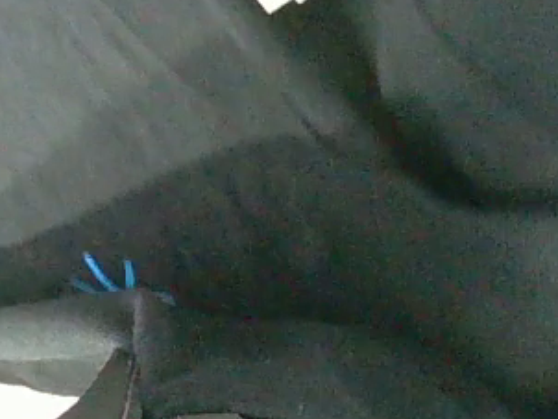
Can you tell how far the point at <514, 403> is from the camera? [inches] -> 7.6 inches
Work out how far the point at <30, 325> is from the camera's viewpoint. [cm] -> 26.0 centimetres
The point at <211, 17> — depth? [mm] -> 161 millimetres
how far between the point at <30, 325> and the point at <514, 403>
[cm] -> 16.6 centimetres
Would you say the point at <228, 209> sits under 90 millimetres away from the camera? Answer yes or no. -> no
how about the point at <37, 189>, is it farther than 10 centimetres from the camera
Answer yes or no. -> yes
